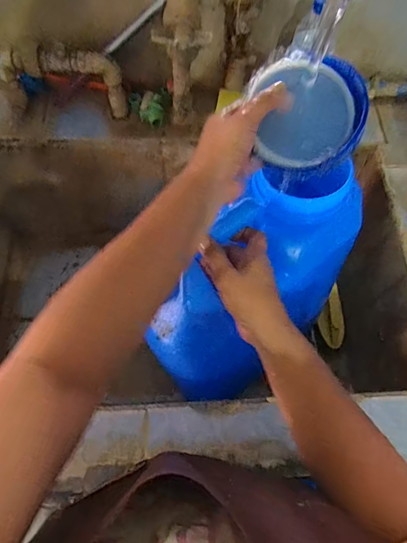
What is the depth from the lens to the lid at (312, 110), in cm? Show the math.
Edge pixels: (324, 56), (324, 167)
Actual span across the line of sight ≈ 10.8 cm
Apparent span = 167 - 56 = 111 px
Focal length ≈ 380 px
Distance = focal length · actual span / apparent span = 380 · 10.8 / 111 = 37.0 cm
